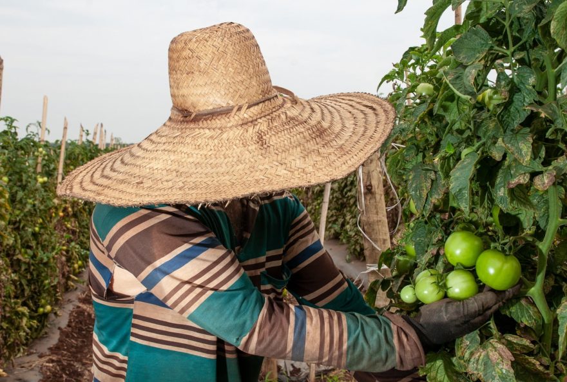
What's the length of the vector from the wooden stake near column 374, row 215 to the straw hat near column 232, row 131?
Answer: Around 0.66 meters.
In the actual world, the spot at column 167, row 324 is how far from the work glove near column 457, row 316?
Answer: About 0.49 meters, straight-line.
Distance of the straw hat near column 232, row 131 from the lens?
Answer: 1.43 meters or so.
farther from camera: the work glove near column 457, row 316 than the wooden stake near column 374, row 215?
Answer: no
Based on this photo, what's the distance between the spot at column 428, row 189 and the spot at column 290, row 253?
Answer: That's roughly 0.44 meters.
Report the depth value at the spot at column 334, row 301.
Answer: Roughly 1.68 meters.
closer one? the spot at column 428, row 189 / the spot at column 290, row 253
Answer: The spot at column 428, row 189, it seems.
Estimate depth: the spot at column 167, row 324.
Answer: Roughly 1.48 meters from the viewpoint.
